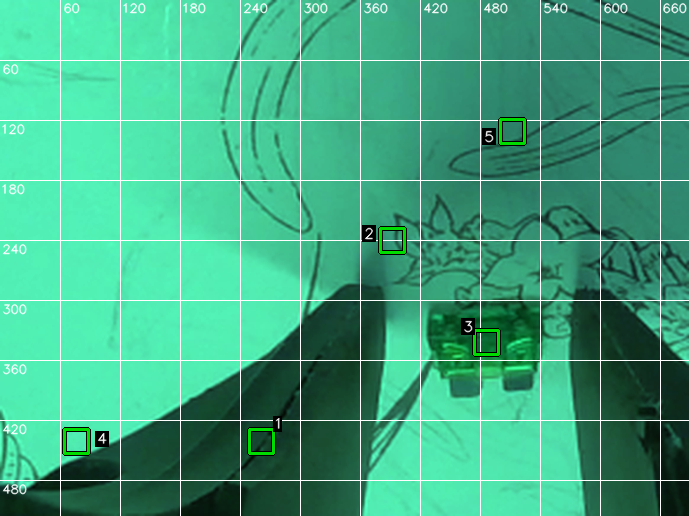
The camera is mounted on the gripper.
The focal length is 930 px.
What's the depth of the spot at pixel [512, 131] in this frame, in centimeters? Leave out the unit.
13.2
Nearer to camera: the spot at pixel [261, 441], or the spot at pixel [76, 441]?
spot at pixel [261, 441]
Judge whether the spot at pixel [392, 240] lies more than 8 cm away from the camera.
Yes
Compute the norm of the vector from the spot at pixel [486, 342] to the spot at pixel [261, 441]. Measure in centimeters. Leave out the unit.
7.2
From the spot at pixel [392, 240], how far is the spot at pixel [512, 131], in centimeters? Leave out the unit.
2.7
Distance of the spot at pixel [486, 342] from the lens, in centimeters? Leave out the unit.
15.3
